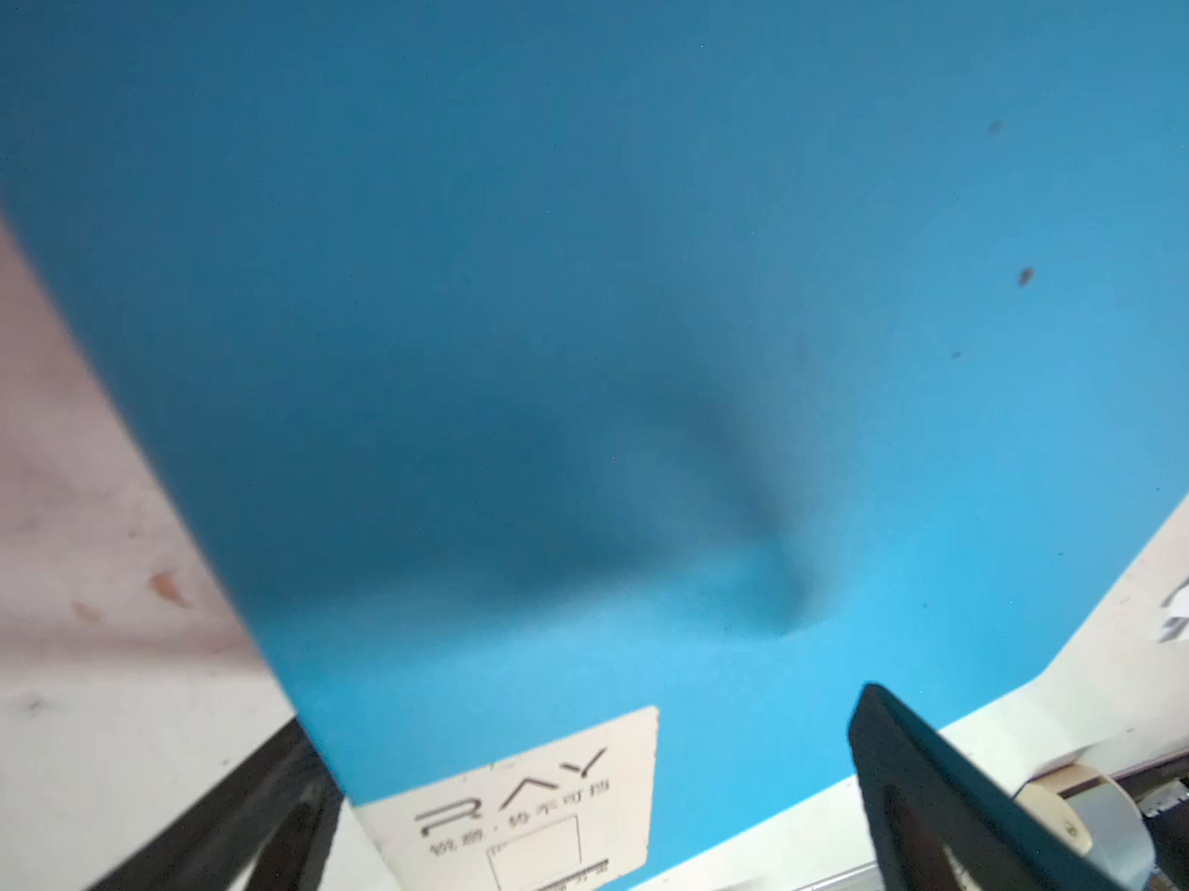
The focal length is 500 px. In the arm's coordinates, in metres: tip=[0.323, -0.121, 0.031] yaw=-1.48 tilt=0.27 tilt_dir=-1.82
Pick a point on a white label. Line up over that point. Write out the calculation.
White label: at (539, 821)
Where the gripper would land: (586, 714)
Error right in the image ≈ -0.011 m
Error up in the image ≈ -0.032 m
Image right, in the arm's axes = (cos(yaw), sin(yaw)) = (cos(-1.48), sin(-1.48)) = (0.091, -0.996)
Image up, in the arm's axes = (-sin(yaw), cos(yaw)) = (0.996, 0.091)
Move = error right × image right + error up × image up = -0.011 × (0.091, -0.996) + (-0.032) × (0.996, 0.091) = (-0.033, 0.008) m
Target = tip + move = (0.323, -0.121) + (-0.033, 0.008) = (0.290, -0.113) m
Distance to move = √((-0.033)² + 0.008²) = 0.034 m
Lined up to begin with (within 0.02 m)? 0.034 ≥ 0.02, so no
